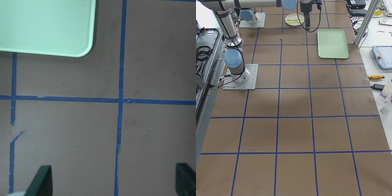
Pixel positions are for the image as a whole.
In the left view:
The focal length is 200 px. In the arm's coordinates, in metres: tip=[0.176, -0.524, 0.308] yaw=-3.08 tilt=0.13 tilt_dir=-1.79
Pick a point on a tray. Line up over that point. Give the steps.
Tray: pixel (22, 20)
Spot straight below the gripper: (99, 124)
Error right in the picture: about -0.165 m
Error up in the picture: about 0.237 m
Picture right, in the arm's axes = (cos(yaw), sin(yaw)) = (cos(-3.08), sin(-3.08)) = (-0.998, -0.062)
Picture up, in the arm's axes = (-sin(yaw), cos(yaw)) = (0.062, -0.998)
Move = error right * picture right + error up * picture up = -0.165 * (-0.998, -0.062) + 0.237 * (0.062, -0.998) = (0.179, -0.226) m
Target = tip + move = (0.176, -0.524) + (0.179, -0.226) = (0.355, -0.750) m
Length of the move = sqrt(0.179^2 + (-0.226)^2) = 0.288 m
Already lined up (within 0.02 m)? 0.288 >= 0.02, so no
